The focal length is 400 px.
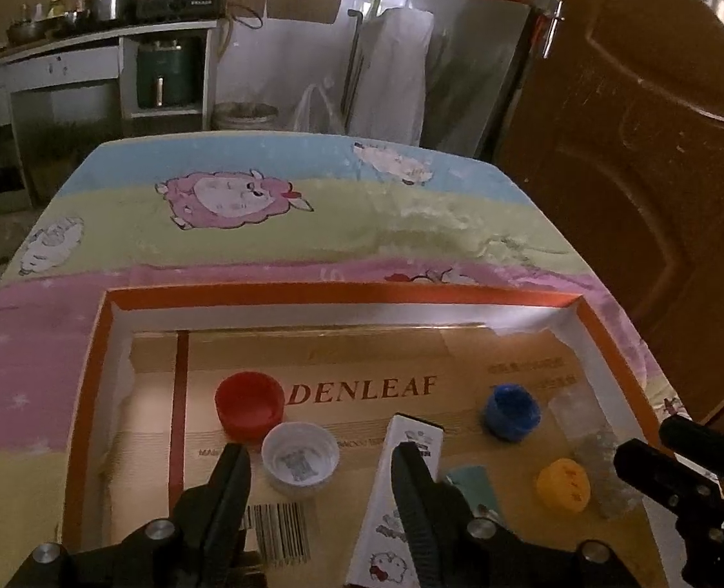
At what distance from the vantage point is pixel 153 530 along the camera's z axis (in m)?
0.06

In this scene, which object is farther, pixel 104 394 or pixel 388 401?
pixel 388 401

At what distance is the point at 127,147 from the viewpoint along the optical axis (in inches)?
14.77

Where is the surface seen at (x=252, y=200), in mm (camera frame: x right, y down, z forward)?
(-89, -79, 313)

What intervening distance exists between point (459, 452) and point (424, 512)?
4.00 inches

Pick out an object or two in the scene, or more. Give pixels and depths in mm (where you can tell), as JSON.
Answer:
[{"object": "white cap", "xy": [301, 465], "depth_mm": 143}, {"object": "red cap", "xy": [249, 403], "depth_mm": 161}, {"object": "pastel sheep-print cloth", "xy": [264, 204], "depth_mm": 311}, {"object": "brown door", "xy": [683, 158]}, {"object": "white box", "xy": [390, 514]}, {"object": "tray", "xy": [90, 391], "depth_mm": 131}]

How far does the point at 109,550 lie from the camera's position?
2.34 inches

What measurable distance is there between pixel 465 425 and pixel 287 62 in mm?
1882

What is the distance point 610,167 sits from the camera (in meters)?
0.62

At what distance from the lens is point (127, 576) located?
1.96 inches

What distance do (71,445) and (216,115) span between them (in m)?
1.68

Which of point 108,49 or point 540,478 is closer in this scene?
point 540,478

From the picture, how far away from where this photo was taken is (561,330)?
25.7cm

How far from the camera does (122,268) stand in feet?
0.73

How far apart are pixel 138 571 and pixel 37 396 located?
0.490ft

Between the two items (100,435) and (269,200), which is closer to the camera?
(100,435)

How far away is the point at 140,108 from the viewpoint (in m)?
1.26

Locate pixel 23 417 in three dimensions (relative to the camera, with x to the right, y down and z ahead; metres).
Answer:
(-0.163, 0.053, 0.132)
